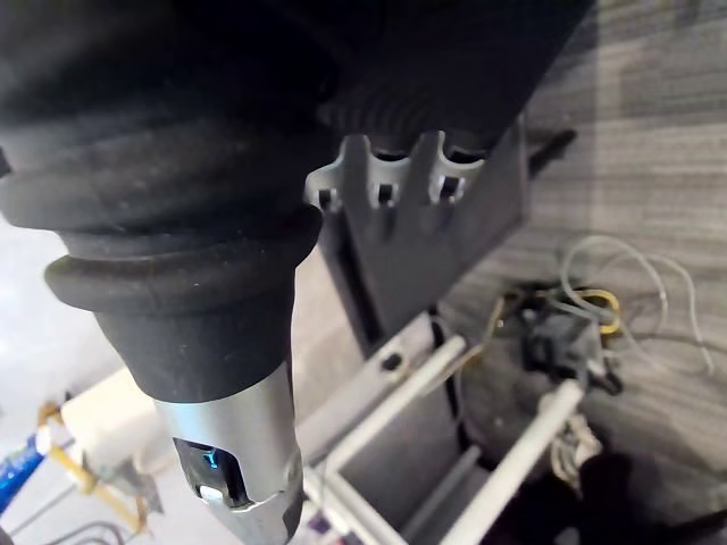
Q1. Where along the depth axis is the spot at [628, 125], counting from the camera, in m?
A1. 0.587 m

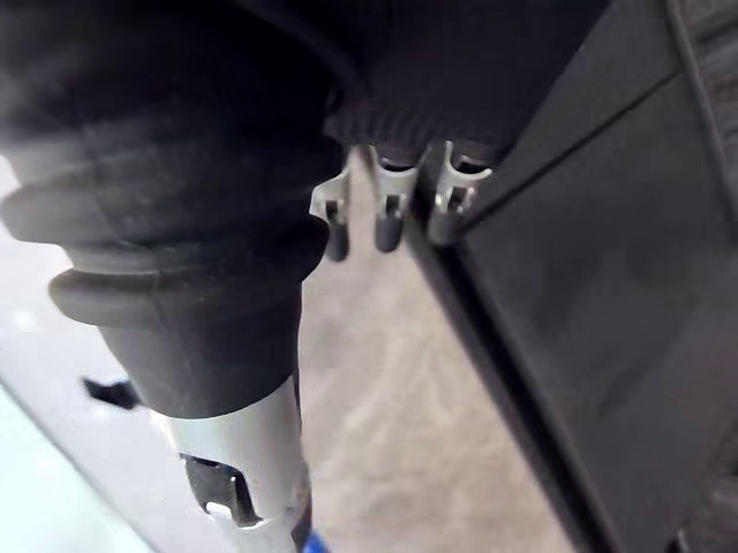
Q2. Where along the depth axis is the spot at [135, 366], counting from the camera, in m?
A2. 0.063 m

